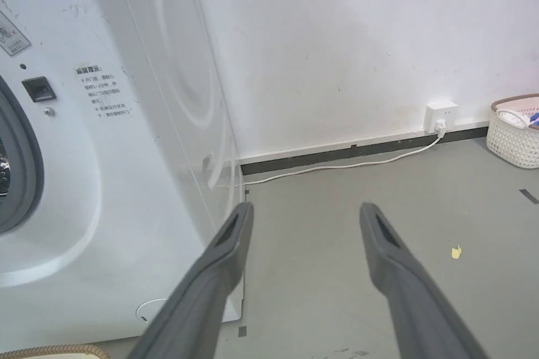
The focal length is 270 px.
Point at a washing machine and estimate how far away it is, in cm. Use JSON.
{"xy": [96, 182], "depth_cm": 30.7}
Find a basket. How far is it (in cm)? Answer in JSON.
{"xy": [535, 147], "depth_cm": 75.7}
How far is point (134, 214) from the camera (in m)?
0.323
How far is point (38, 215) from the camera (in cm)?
32.9
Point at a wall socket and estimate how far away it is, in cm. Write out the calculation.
Pixel: (440, 110)
Edges: (424, 119), (456, 115)
Size in the image = sqrt((456 - 424)**2 + (119 - 115)**2) = 32 px
Real size ~ 10.5 cm
Depth = focal length * real size / size in the image = 270 * 10.5 / 32 = 88.6 cm
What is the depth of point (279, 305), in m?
0.565
